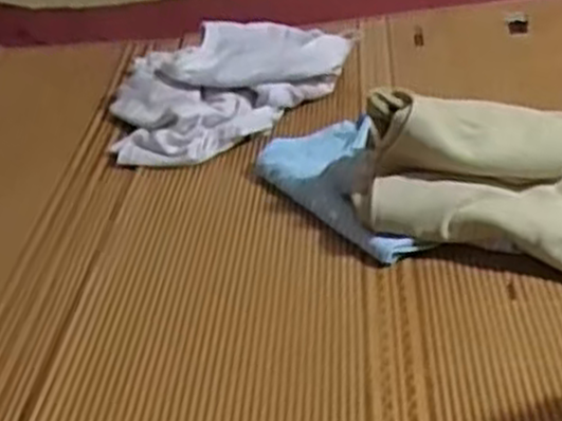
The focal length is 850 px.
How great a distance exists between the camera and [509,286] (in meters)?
0.70

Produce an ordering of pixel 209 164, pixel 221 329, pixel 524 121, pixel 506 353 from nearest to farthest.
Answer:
pixel 506 353 < pixel 221 329 < pixel 524 121 < pixel 209 164

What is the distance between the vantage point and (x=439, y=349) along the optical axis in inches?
25.70

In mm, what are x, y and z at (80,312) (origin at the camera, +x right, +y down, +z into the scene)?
(-169, 87, 738)

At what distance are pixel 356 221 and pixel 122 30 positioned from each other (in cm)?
66.1

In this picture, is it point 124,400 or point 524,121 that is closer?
point 124,400

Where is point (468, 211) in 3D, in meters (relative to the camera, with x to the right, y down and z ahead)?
(0.162, 0.000, 0.722)

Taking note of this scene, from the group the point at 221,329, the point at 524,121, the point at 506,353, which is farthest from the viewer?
the point at 524,121

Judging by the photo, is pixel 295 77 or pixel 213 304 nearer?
pixel 213 304

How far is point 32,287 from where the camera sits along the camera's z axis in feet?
2.52

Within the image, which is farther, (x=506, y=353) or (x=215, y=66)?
(x=215, y=66)

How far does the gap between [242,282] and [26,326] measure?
0.600ft

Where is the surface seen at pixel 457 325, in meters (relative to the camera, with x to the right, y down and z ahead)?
(0.143, 0.093, 0.673)

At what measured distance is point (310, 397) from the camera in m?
0.62

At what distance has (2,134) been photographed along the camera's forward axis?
43.12 inches

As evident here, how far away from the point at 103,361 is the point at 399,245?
10.47 inches

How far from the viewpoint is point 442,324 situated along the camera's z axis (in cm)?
67.6

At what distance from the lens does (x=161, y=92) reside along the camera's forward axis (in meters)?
1.01

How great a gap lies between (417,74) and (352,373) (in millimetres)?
548

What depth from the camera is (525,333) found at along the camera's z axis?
654 mm

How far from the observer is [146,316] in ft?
2.40

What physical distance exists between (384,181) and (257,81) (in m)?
0.31

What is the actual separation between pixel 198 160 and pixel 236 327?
290 millimetres
